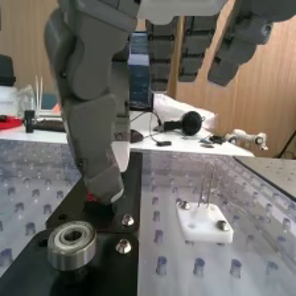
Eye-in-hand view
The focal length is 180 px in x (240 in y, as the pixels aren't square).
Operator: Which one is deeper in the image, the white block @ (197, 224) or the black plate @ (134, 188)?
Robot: The black plate is the more distant one.
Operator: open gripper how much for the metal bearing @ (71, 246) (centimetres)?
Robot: The metal bearing @ (71, 246): about 2 cm.
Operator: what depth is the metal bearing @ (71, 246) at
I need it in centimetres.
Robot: About 9 cm from the camera.
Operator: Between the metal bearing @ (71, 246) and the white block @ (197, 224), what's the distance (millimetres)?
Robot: Approximately 95 mm.
